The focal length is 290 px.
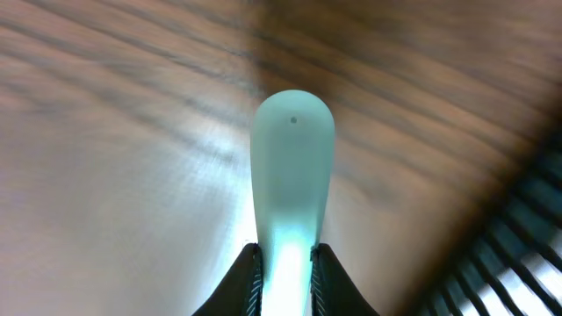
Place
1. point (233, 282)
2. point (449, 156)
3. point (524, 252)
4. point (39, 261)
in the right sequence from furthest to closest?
point (39, 261), point (449, 156), point (524, 252), point (233, 282)

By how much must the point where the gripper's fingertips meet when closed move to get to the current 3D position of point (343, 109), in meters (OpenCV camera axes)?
(0.030, -0.057, 0.041)

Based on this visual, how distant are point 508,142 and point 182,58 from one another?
0.539ft

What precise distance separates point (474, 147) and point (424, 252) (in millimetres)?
68

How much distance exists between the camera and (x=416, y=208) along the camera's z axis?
15.7 cm

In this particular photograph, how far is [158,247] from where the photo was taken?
166 millimetres

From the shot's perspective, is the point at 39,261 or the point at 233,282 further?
the point at 39,261

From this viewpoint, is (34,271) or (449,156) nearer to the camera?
(449,156)

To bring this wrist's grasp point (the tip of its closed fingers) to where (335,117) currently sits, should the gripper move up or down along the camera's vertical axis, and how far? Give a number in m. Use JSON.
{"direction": "up", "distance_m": 0.053}

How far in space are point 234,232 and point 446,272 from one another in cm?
12.2

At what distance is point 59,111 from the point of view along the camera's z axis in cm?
13.5

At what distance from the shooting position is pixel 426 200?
0.155 meters

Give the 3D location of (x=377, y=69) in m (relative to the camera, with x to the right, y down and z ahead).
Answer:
(0.043, -0.040, 0.129)

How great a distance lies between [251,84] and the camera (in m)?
0.131

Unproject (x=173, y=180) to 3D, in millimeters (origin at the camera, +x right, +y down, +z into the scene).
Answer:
(-57, 12, 149)

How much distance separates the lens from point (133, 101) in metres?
0.134

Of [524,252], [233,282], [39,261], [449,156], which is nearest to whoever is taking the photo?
[233,282]

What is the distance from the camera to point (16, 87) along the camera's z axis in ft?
0.429

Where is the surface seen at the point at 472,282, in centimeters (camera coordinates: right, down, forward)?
(9.4, 6.1, 13.9)

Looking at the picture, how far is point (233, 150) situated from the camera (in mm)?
143

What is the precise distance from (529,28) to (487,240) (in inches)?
3.91

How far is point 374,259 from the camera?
17.1 cm

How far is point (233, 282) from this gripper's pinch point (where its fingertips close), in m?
0.031

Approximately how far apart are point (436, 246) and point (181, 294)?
0.160 meters

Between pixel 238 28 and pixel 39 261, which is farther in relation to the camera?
pixel 39 261

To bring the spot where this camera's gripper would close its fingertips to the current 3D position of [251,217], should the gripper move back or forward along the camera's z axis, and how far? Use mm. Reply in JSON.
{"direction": "forward", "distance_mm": 62}
